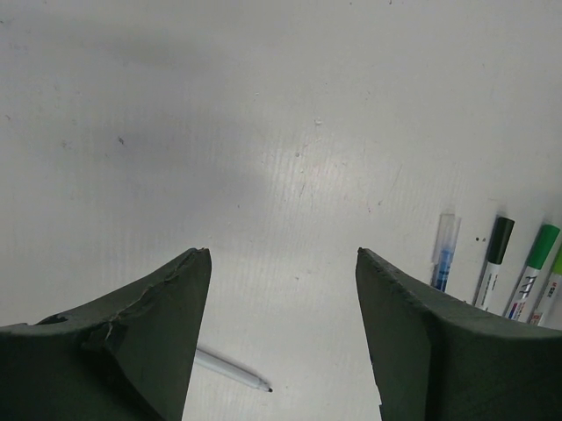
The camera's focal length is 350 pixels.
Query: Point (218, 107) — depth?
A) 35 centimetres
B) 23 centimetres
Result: B
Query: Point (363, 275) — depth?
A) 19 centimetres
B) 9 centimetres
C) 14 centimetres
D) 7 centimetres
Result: C
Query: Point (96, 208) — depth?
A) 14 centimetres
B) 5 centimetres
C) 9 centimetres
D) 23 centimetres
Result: D
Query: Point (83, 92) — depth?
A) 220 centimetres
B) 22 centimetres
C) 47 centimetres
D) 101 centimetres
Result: B
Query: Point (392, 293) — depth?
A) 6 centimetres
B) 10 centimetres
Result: B
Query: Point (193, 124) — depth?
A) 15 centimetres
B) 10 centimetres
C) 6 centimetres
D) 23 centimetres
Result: D
